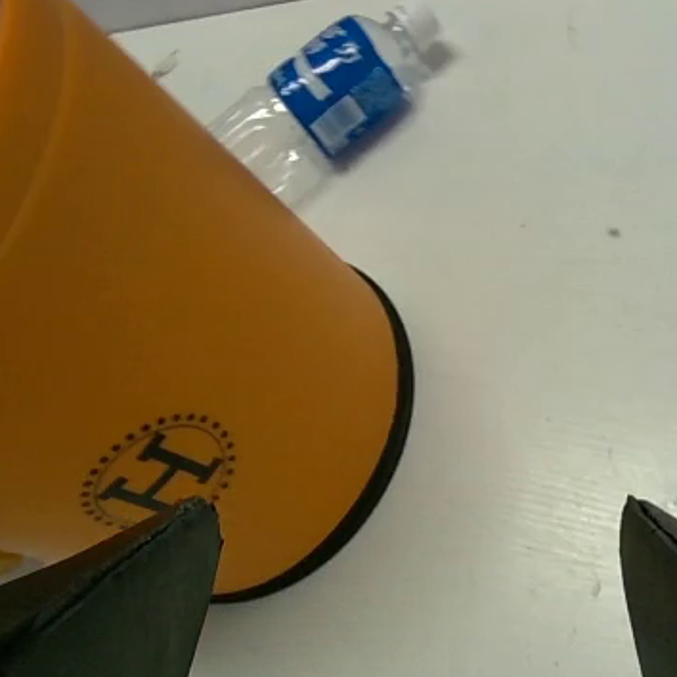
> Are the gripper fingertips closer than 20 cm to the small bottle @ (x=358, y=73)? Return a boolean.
False
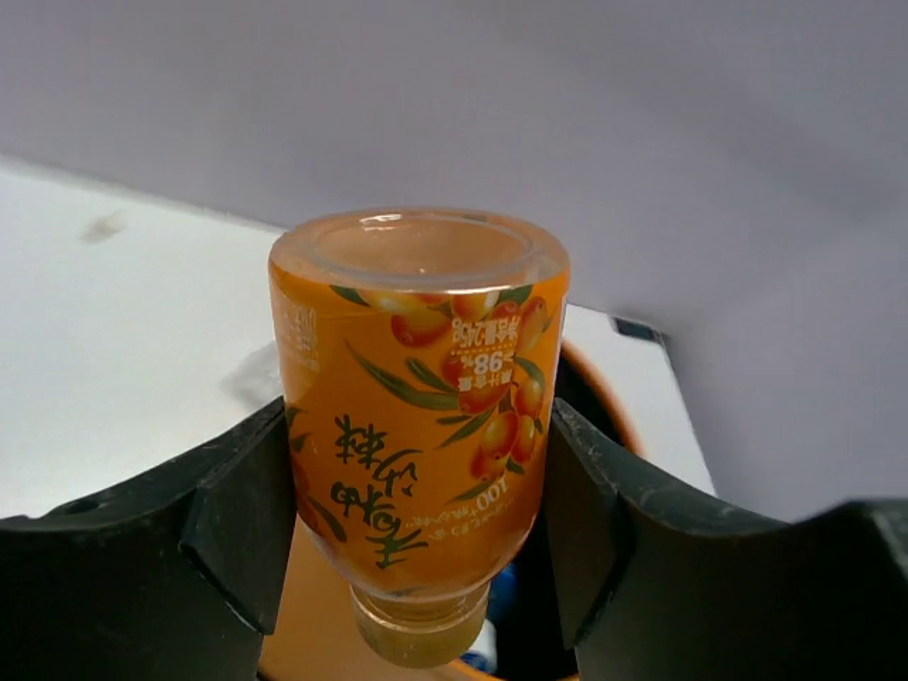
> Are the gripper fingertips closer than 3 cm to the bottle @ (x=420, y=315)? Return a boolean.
False
